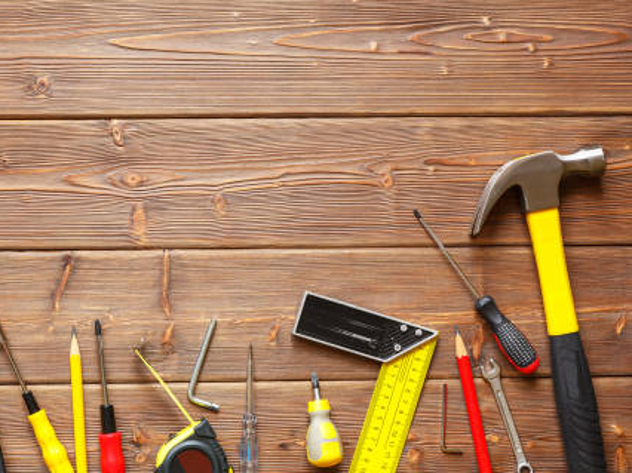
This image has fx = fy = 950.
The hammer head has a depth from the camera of 82.1 cm.
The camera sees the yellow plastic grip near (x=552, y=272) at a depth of 82.2 cm.
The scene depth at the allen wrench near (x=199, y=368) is 82.2 cm.
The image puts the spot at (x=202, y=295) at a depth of 83.2 cm.
